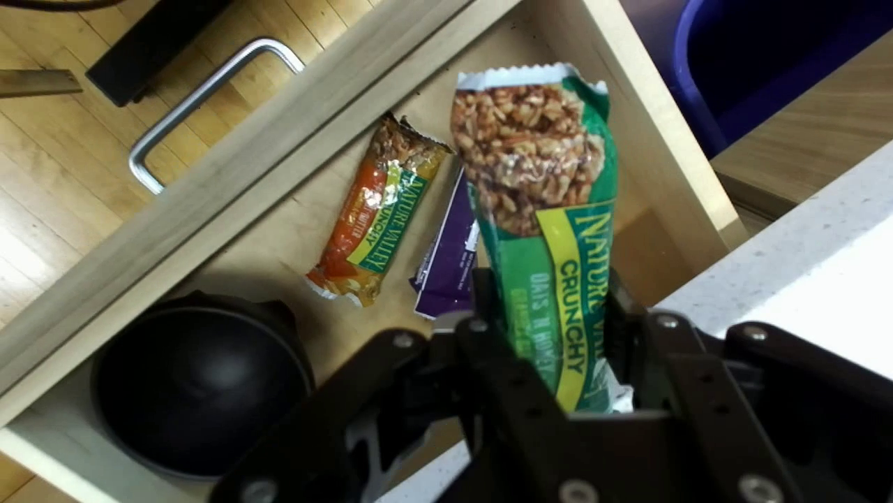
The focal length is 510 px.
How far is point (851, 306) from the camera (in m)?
0.204
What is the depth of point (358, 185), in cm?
30.0
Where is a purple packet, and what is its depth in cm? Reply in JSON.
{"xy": [453, 258], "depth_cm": 31.1}
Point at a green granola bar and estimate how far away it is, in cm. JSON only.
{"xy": [547, 237], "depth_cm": 13.3}
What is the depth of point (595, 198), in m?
0.130
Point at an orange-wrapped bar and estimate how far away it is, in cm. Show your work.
Position in the image: (379, 216)
Endpoints: (332, 298), (417, 131)
Apparent size = √((417 − 332)² + (298 − 131)²) = 187 px
True size ≈ 11.7 cm
Depth = focal length × true size ÷ apparent size = 510 × 11.7 ÷ 187 = 31.9 cm
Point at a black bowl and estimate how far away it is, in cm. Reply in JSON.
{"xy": [203, 385], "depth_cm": 34.0}
